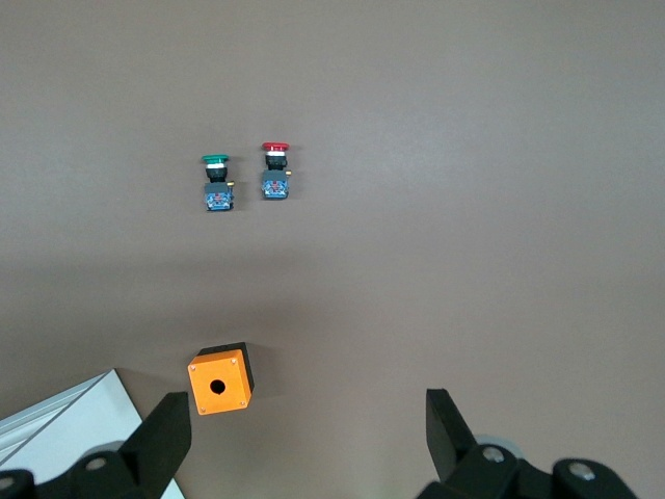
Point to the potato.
Not visible

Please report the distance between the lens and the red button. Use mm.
570

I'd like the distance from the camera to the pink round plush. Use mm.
Not in the image

